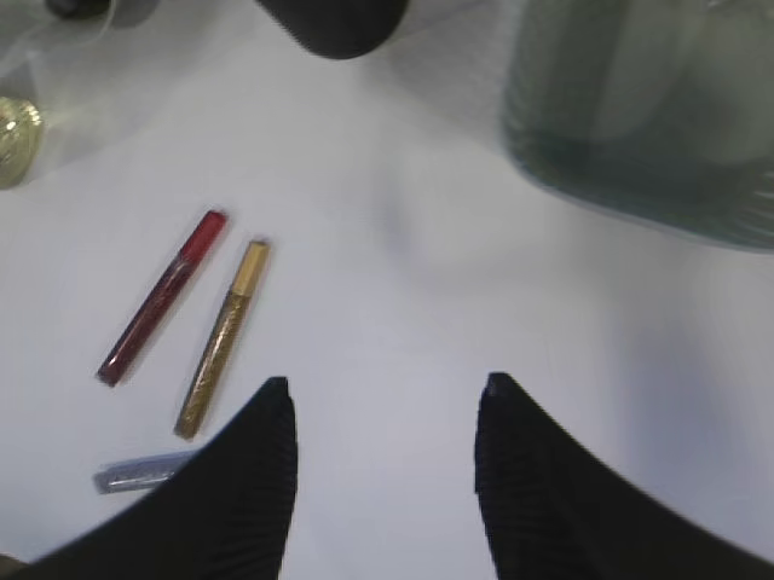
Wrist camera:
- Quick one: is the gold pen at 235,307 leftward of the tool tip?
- Yes.
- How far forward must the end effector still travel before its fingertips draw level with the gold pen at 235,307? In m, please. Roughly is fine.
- 0.22 meters.
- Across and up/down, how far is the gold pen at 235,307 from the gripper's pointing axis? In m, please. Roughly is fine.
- 0.09 meters to the left; 0.10 meters down.
